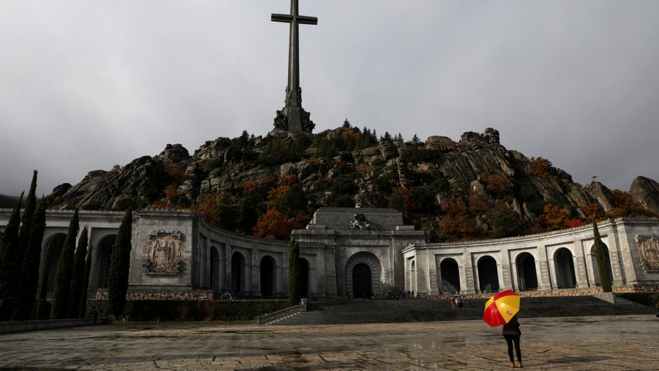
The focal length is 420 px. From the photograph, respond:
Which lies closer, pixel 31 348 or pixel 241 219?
pixel 31 348

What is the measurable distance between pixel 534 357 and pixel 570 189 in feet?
253

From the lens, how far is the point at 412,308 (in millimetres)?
29750

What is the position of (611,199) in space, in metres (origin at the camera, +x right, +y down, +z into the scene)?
(48.09, 2.35, 72.31)

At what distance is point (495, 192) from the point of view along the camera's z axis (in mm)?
71750

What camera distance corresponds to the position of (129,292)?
94.5 feet

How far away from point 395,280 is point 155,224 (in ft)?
82.6

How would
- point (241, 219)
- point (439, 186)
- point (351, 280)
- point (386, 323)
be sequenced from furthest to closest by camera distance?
point (439, 186) → point (241, 219) → point (351, 280) → point (386, 323)

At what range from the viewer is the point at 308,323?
25.9m

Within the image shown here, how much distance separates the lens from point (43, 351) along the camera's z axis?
11.3 m

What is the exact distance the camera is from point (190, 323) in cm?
2514

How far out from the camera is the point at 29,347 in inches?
487

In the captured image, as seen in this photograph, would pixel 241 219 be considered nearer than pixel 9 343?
No

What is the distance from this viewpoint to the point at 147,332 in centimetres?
1806

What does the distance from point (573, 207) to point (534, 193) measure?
637 cm

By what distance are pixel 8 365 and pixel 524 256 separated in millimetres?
42958

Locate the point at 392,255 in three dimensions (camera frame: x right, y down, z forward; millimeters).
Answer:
(6841, 7599, 45938)

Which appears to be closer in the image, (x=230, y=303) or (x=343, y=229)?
(x=230, y=303)

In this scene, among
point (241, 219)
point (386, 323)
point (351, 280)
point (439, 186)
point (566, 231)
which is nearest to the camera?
point (386, 323)

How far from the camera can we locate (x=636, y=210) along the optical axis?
61.4 m

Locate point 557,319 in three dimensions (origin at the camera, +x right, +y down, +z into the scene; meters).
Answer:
(13.33, 7.83, 24.88)

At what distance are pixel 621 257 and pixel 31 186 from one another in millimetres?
41068

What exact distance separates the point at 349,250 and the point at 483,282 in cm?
1433
